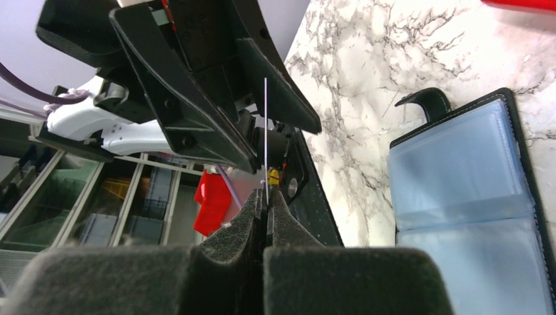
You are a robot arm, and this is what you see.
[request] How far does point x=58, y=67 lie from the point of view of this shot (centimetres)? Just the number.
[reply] 64.2
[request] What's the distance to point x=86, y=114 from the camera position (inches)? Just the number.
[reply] 14.7
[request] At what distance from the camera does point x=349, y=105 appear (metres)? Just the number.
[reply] 0.355
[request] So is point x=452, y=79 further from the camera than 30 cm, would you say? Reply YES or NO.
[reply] NO
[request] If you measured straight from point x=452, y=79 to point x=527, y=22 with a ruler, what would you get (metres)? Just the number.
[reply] 0.053
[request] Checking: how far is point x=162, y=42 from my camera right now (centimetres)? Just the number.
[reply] 16.9
